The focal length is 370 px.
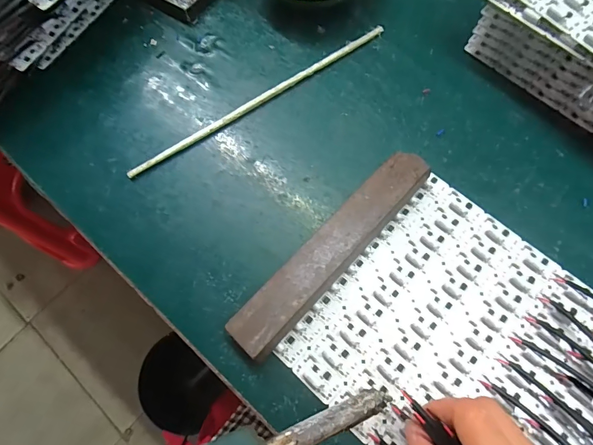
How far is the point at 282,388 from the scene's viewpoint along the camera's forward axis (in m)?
0.267

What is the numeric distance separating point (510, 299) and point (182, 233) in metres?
0.263

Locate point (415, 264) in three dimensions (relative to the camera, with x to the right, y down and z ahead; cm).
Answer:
(9.2, 3.2, 28.9)

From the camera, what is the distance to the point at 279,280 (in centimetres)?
27.8

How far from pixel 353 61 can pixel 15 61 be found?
31.9 cm

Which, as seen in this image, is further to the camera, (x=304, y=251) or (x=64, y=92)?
(x=64, y=92)

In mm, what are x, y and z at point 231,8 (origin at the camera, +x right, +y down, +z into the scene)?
(-70, -228, 397)

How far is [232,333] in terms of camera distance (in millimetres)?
265

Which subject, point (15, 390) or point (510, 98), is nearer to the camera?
point (510, 98)

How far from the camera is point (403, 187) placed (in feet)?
0.967

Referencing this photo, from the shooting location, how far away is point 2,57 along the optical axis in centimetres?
33.7

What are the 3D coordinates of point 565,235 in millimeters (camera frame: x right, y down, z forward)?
(219, 10, 303)

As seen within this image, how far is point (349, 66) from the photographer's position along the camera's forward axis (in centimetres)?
36.4

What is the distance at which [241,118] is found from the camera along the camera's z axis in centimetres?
34.6

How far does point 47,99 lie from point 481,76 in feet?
1.381

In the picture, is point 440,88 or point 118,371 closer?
point 440,88

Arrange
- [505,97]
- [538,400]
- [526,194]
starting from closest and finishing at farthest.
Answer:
[538,400] < [526,194] < [505,97]

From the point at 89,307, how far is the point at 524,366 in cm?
97.0

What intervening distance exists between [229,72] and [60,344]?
899mm

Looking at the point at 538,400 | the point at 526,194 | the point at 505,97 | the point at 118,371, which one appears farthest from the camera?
the point at 118,371

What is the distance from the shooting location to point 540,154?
328 mm

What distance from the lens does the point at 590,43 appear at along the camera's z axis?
281mm

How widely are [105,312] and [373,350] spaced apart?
856 mm
